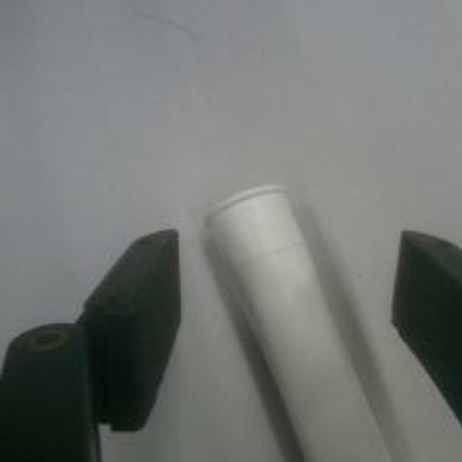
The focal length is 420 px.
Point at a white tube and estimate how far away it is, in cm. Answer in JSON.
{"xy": [251, 222], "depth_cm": 12.5}
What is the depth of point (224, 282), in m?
0.136
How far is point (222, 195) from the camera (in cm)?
14.4
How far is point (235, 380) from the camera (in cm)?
12.8
